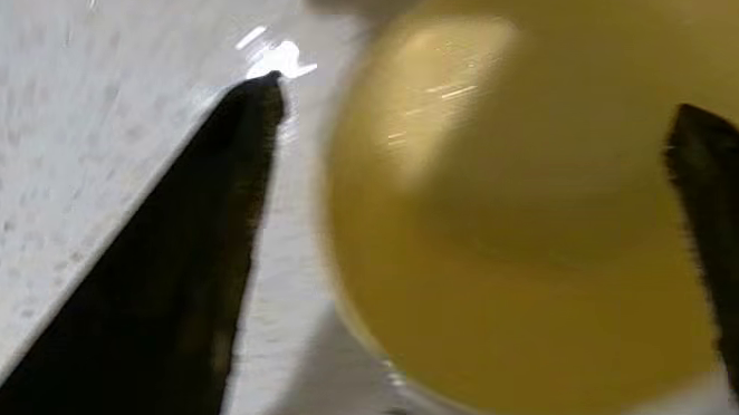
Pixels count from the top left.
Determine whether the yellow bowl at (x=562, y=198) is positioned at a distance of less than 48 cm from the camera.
Yes.
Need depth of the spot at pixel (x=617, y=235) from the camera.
Around 21.4 cm.
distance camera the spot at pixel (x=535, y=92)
Around 19.4 cm.
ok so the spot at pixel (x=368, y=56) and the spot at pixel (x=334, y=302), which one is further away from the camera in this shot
The spot at pixel (x=334, y=302).
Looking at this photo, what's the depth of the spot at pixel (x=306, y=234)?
Around 21.9 cm.
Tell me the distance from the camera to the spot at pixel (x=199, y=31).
Around 18.8 cm.
